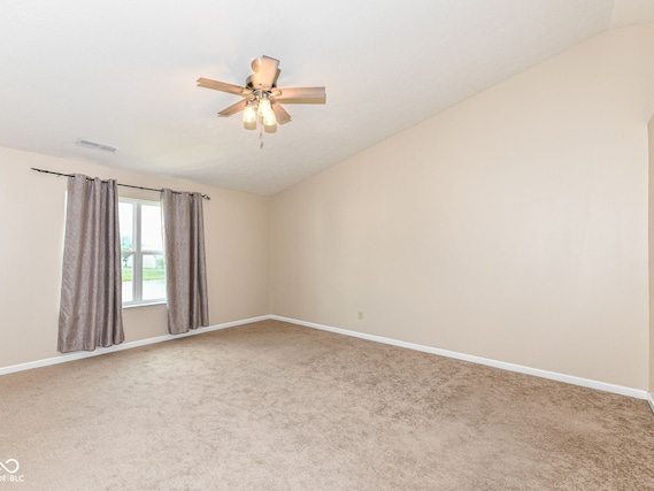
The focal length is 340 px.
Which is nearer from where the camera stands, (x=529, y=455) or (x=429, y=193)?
(x=529, y=455)

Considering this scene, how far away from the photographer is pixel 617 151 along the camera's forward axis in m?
3.00

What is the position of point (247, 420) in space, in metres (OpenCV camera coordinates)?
(-0.59, 1.31, 2.55)

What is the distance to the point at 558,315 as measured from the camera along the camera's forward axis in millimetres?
3294

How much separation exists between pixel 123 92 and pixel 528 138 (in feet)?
12.8

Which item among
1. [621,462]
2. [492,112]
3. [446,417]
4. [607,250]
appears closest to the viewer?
[621,462]

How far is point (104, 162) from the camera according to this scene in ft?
13.4

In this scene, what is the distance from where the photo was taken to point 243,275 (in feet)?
19.3

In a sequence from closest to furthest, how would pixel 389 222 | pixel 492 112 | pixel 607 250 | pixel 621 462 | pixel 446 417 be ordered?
pixel 621 462
pixel 446 417
pixel 607 250
pixel 492 112
pixel 389 222

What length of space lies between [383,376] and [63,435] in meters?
2.59

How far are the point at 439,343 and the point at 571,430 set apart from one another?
180 centimetres

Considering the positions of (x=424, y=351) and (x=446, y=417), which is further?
(x=424, y=351)

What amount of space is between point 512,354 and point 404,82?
3.09 m

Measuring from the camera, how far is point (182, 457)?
6.87 feet

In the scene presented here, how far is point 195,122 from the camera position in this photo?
348 cm

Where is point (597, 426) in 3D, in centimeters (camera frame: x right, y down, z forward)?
(199, 133, 241)

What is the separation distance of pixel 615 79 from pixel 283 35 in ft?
10.0

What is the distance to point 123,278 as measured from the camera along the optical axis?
181 inches

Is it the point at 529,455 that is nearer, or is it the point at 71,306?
the point at 529,455

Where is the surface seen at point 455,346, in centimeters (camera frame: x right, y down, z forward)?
(155, 121, 398)

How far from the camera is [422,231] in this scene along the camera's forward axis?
14.0ft

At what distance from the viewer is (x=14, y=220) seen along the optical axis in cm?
359

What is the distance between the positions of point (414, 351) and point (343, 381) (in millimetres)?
1354
